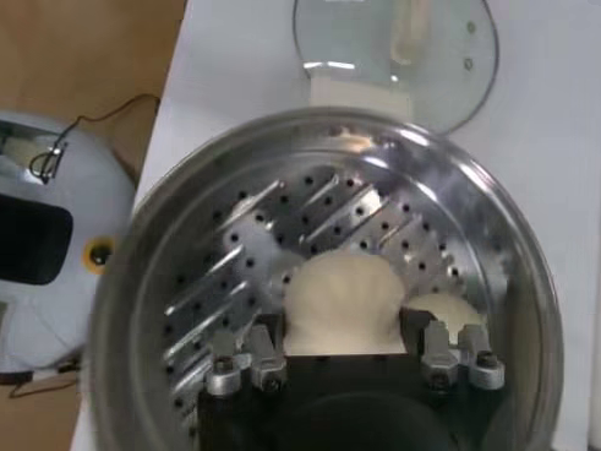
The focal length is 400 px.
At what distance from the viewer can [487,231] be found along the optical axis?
11.58 inches

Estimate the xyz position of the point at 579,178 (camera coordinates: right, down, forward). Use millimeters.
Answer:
(394, -67, 536)

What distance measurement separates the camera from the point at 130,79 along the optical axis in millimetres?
1264

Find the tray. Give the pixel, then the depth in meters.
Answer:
(245, 246), 0.323 meters

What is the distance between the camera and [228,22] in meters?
0.512

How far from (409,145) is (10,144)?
3.629 feet

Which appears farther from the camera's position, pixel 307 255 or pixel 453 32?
pixel 453 32

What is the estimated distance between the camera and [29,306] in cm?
90.8

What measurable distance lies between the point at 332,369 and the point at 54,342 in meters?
0.950

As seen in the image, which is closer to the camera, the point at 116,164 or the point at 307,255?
the point at 307,255

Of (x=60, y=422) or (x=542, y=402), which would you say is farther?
(x=60, y=422)

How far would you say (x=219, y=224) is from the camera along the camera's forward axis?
323 mm

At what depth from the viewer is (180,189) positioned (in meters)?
0.264

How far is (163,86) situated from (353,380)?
1294 mm

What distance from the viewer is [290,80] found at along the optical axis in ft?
1.665

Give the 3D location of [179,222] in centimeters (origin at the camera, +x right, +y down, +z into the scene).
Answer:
(-8.9, -0.2, 30.7)

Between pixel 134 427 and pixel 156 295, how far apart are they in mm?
87

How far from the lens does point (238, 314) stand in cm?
31.3
